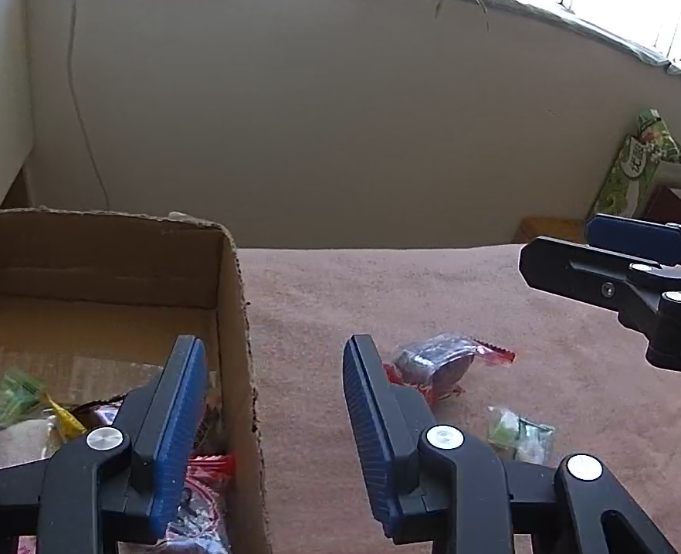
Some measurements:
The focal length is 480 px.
the point at (503, 118) vs the point at (63, 551) depth delta - 75.8cm.
the point at (396, 150) vs the point at (587, 393) depth delta - 48.8cm.
the point at (136, 38) z-depth - 54.5cm.
the point at (333, 195) camera range - 80.9cm.
camera range to the point at (36, 101) - 55.5cm.
direct distance the point at (36, 101)–the point at (396, 150) - 58.6cm.
